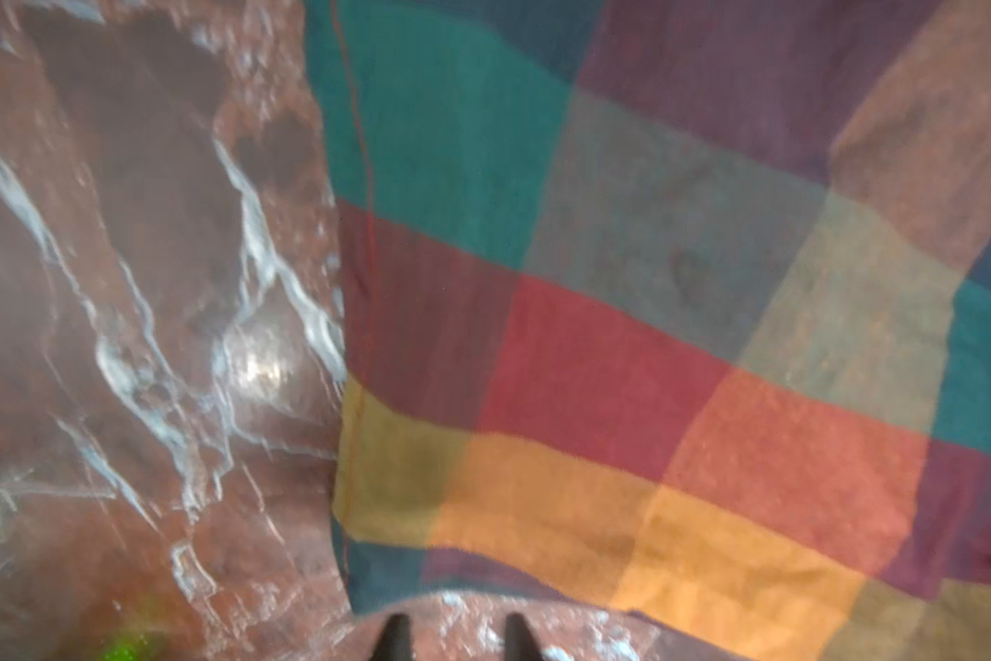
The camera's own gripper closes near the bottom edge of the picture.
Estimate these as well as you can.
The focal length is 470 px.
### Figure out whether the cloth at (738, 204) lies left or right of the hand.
right

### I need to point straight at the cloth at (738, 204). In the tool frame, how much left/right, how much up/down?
right by 2.4in, then up by 2.9in

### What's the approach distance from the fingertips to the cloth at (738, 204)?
1.7in

